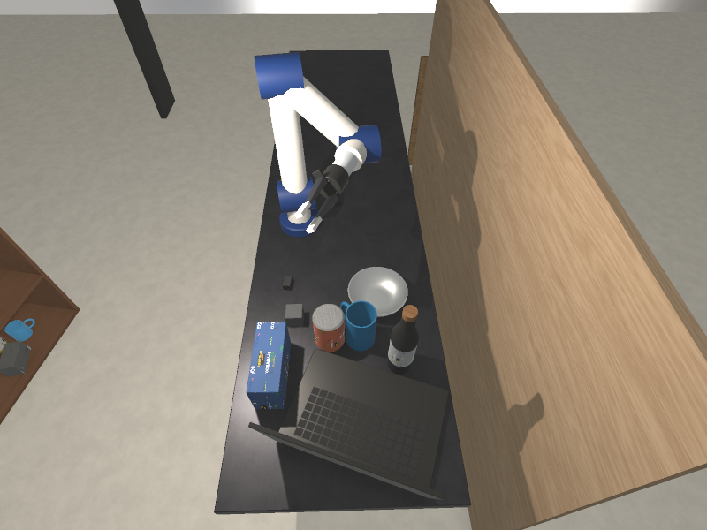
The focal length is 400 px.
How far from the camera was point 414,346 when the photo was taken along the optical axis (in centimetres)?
85.8

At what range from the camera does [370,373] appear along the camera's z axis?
3.095 ft

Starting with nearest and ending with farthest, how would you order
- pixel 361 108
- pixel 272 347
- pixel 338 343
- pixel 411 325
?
pixel 411 325 < pixel 272 347 < pixel 338 343 < pixel 361 108

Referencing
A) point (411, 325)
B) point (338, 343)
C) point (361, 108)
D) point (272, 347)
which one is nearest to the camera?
point (411, 325)

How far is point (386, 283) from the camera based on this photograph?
1107 mm

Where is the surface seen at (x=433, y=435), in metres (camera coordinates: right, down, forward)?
(0.170, 0.364, 0.856)

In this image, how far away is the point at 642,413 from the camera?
0.61 meters

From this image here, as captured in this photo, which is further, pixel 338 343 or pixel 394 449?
pixel 338 343

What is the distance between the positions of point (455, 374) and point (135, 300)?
163.0 centimetres

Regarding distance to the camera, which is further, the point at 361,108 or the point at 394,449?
the point at 361,108

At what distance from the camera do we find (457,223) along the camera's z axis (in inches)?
62.75

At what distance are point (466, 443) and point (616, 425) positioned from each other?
94.7 centimetres

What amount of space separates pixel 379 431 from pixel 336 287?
0.40 meters

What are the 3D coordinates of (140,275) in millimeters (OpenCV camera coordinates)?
(-1162, 55, 2192)

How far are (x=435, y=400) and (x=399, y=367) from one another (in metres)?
0.11

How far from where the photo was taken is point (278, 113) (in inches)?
37.94

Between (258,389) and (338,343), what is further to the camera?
(338,343)

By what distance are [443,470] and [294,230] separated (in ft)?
2.43

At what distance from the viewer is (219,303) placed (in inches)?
81.91

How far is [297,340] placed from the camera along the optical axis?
3.310 feet

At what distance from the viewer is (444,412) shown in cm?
88.9

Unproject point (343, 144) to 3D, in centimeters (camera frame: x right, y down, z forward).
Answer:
(-2.5, -29.2, 97.3)

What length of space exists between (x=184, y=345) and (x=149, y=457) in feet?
1.62
